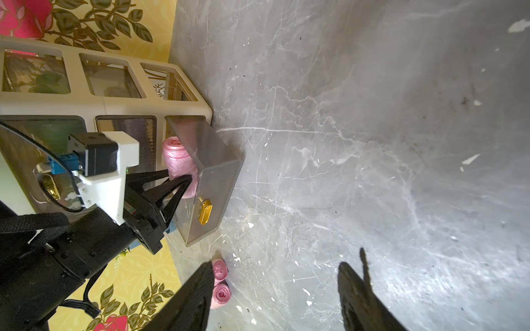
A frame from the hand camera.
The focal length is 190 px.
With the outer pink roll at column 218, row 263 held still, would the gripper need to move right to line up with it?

Nope

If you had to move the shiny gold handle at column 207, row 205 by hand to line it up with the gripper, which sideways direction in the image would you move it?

right

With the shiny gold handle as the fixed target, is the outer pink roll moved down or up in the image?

up

